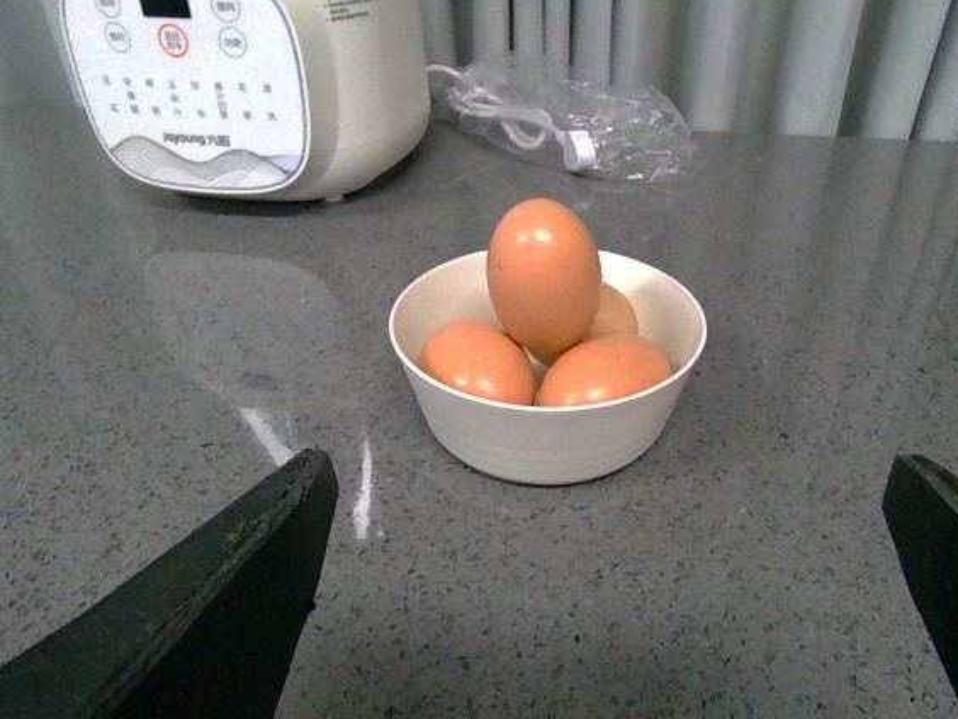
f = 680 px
### Is a rightward sweep from the image centre the one that risks meeting the white rice cooker? Format: JSON
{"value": "no"}

### To keep a napkin apart from the white rice cooker, which side of the photo, left or right, should it be placed on? Format: JSON
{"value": "right"}

### To make the egg at column 469, row 354 as far from the camera as the white rice cooker, which way would the egg at column 469, row 354 need to move, toward the camera or away from the camera? Format: JSON
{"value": "away from the camera"}

### If paint floods the photo upward from the bottom, does the white rice cooker stay clear of it longer than the egg at column 469, row 354? Format: JSON
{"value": "yes"}

### When rendering a z-buffer whose values increase with distance from the camera, which has the smaller value, the egg at column 469, row 354 or the white rice cooker? Format: JSON
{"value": "the egg"}

